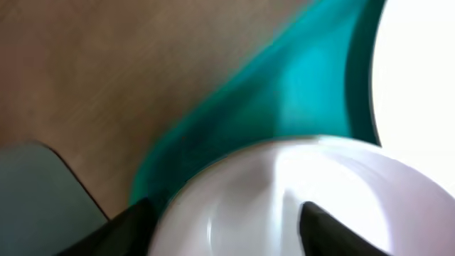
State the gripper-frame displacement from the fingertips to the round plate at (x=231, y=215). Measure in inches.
right: 0.1 in / down: 0.4 in / forward: 0.3 in

